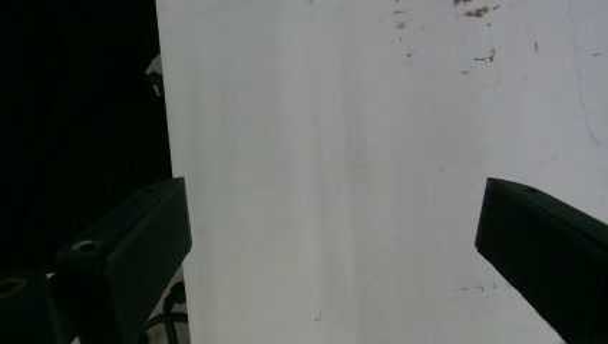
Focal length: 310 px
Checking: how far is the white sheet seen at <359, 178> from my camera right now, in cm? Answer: Around 22.7 cm.
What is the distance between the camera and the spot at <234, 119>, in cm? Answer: Around 23.5 cm.
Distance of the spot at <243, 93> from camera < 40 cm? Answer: Yep
